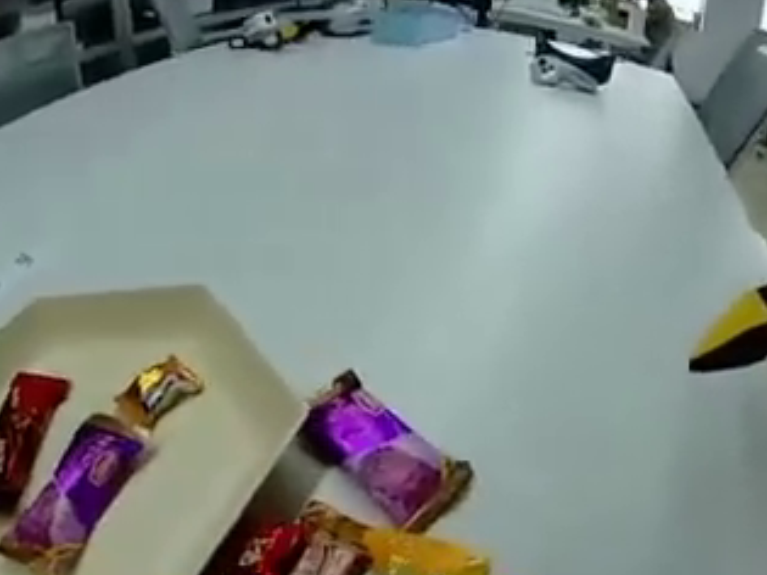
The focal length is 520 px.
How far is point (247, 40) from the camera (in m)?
1.054
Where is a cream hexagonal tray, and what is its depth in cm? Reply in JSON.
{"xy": [222, 442], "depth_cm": 23.5}
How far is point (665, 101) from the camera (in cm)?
87.8
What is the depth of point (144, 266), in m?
0.355
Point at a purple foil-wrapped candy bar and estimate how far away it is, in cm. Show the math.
Position in the image: (351, 430)
Opposite edges: (314, 401), (446, 505)
Span in pixels = sqrt((446 - 314)^2 + (505 - 401)^2) = 168 px
Physical span ≈ 7.7 cm
Depth = focal length * physical span / span in pixels = 520 * 7.7 / 168 = 23.8 cm
